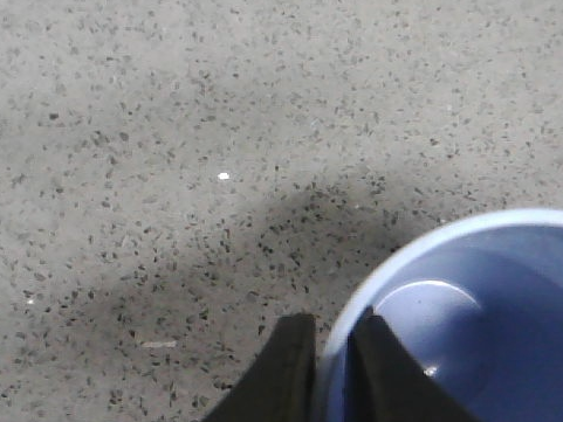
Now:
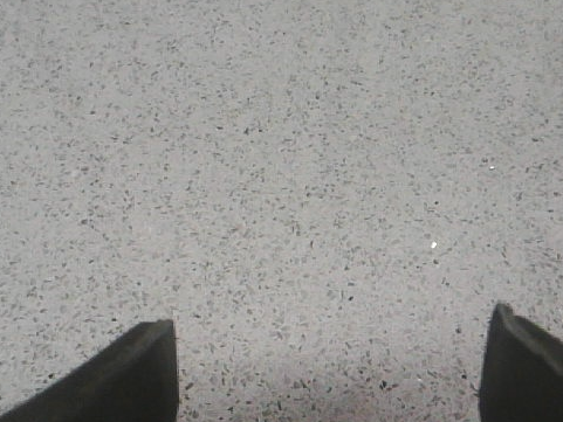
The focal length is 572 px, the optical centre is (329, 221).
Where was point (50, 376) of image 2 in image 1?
out of view
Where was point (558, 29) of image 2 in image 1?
hidden
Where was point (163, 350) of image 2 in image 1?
on the gripper
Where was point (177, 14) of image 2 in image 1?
out of view
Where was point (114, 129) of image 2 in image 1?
out of view
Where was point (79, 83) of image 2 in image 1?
out of view
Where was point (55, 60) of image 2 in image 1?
out of view
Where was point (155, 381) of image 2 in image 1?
on the gripper
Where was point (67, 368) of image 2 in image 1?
out of view
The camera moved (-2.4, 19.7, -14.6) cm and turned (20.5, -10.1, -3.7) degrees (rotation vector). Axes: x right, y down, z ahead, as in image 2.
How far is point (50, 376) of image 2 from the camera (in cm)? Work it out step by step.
Match in image 1: out of view, so can't triangulate
Estimated depth ≈ 22.7 cm
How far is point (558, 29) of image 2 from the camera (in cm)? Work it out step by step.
Match in image 1: hidden, so can't triangulate
Estimated depth ≈ 34.6 cm
